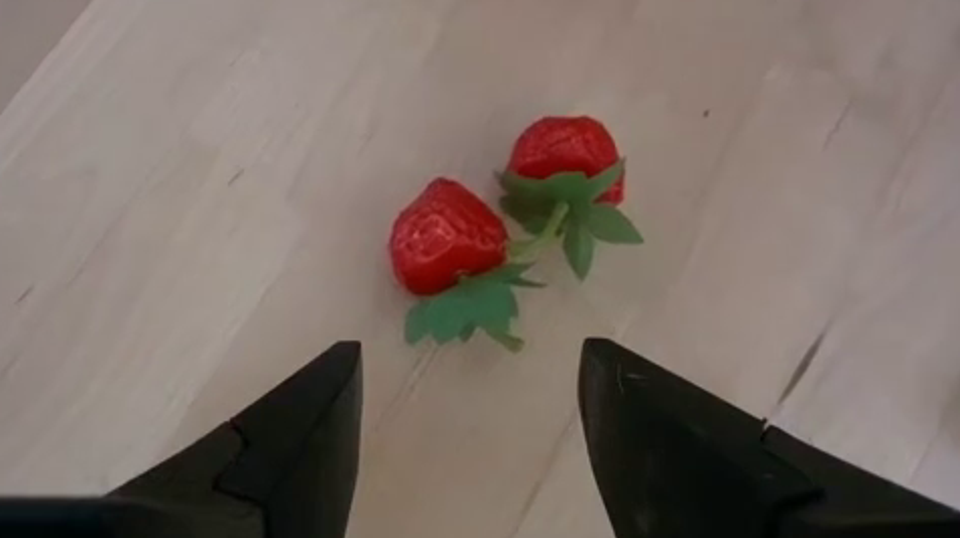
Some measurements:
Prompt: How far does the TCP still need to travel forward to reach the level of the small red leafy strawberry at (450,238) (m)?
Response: Close to 0.057 m.

